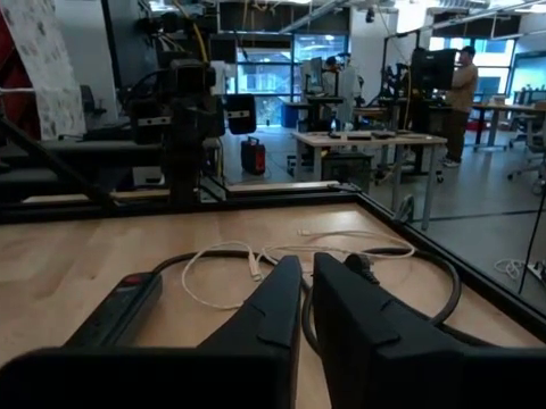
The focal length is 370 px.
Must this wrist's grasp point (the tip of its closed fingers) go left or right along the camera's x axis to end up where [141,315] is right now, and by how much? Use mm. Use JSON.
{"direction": "left", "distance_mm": 143}

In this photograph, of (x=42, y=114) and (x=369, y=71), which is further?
(x=369, y=71)

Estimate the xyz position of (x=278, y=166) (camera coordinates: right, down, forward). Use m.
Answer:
(0.060, -0.446, 4.341)

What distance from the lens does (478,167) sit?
4.962 meters

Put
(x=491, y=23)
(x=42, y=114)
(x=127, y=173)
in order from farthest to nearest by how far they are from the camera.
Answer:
(x=491, y=23) → (x=42, y=114) → (x=127, y=173)

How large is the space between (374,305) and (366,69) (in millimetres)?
5951

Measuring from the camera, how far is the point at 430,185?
3260 millimetres

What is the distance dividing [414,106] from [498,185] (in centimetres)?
149.9

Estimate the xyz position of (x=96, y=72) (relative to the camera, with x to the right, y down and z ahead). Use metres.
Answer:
(-1.589, -1.190, 3.273)

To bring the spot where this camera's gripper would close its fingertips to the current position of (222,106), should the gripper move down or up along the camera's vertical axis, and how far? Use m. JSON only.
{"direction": "up", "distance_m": 0.171}

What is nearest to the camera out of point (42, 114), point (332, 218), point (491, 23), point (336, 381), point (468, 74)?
point (336, 381)

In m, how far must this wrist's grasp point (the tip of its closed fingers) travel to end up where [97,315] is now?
0.314

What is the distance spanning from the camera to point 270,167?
14.127 ft

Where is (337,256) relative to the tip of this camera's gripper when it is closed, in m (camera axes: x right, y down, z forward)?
(0.086, 0.058, 0.441)

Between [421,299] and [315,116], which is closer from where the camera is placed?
[421,299]

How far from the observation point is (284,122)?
5.432 meters

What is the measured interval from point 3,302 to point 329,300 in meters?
0.485

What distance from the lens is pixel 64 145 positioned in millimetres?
961

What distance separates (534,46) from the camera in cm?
524.2

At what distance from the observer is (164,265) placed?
19.66 inches

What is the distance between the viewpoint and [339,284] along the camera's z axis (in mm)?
82

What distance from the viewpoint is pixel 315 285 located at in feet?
0.310

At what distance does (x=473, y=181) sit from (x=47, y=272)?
478.5cm

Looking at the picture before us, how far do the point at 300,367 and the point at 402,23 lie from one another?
618.5 centimetres

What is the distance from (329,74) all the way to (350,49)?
4.145ft

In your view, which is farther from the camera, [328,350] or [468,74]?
[468,74]

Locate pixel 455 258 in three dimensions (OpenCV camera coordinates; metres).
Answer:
(0.257, 0.076, 0.519)
